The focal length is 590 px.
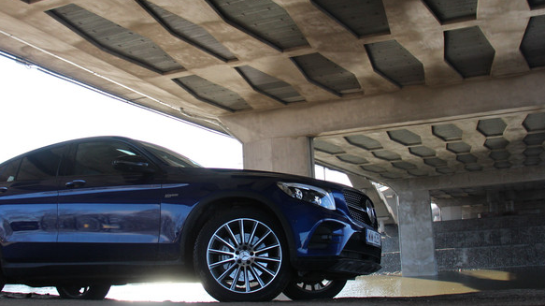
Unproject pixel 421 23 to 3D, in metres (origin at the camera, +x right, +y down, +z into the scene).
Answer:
(3.40, -2.96, 13.61)

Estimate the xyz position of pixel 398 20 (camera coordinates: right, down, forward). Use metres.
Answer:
(2.84, -2.99, 13.38)

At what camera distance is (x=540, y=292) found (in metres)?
6.12

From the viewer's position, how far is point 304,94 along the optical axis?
1938 cm

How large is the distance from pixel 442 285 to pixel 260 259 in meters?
21.3

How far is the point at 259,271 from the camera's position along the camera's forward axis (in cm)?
517

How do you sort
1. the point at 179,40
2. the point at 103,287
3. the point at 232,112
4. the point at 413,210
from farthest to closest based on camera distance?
the point at 413,210 → the point at 232,112 → the point at 179,40 → the point at 103,287

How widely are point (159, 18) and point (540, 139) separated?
21763mm

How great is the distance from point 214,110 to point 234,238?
16.5 m

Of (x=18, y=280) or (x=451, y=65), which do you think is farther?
(x=451, y=65)

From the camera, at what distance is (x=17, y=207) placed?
6.05 meters

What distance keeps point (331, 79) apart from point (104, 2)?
8285 mm

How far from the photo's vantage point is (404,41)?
1480cm

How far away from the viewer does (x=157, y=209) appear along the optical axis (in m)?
5.42

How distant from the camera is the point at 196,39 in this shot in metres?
14.6

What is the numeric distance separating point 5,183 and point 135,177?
1756 mm

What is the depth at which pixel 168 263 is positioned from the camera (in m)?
5.33

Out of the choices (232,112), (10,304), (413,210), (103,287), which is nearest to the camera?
(10,304)

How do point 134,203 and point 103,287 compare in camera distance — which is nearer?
point 134,203

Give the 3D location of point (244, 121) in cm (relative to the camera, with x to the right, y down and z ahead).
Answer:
(-103, -116, 2157)

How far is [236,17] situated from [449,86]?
28.4ft

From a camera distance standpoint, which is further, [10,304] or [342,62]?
[342,62]

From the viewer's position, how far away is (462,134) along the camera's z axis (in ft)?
85.4
